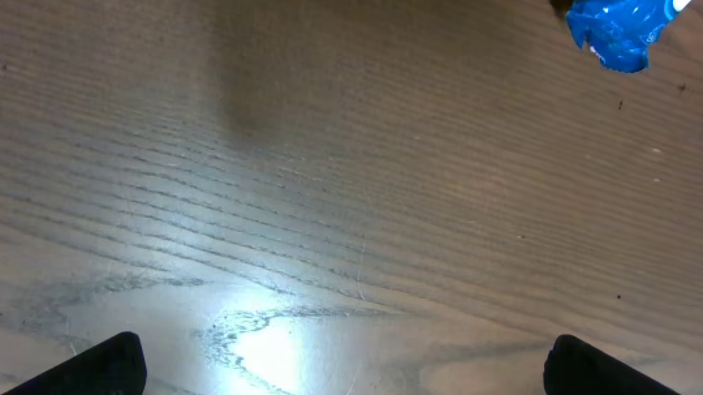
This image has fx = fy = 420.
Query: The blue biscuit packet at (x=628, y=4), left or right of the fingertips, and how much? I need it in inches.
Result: 4.9 in right to line up with the blue biscuit packet at (x=628, y=4).
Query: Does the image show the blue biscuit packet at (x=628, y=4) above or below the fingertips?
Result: In the image, the blue biscuit packet at (x=628, y=4) is above the fingertips.
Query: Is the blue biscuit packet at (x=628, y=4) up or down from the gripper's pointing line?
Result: In the end effector's frame, the vertical direction toward the blue biscuit packet at (x=628, y=4) is up.
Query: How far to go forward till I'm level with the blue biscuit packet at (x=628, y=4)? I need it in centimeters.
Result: The blue biscuit packet at (x=628, y=4): 13.3 cm.
